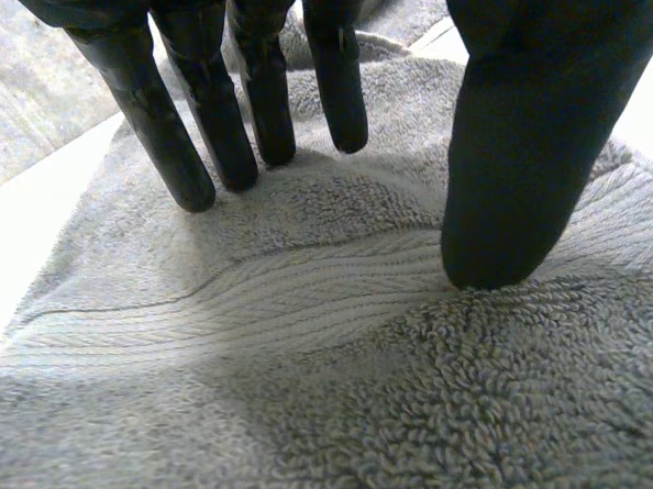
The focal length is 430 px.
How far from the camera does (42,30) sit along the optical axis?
2.064 ft

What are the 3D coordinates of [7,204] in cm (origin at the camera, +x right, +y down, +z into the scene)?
(-40.3, -5.0, 54.8)

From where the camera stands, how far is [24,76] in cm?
62.8

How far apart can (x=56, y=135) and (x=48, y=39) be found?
0.138 m

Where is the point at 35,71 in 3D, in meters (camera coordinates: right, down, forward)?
(-0.425, -0.252, 0.634)

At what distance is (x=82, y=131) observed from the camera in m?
0.683

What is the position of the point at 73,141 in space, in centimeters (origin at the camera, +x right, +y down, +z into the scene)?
(-39.2, -16.0, 67.1)

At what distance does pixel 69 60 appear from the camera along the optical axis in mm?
657

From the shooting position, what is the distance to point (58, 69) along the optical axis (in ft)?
2.137

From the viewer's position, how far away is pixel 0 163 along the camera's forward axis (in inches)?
24.82

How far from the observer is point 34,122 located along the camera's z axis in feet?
2.118

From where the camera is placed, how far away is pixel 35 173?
1.991ft

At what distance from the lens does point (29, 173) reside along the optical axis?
61.7 centimetres
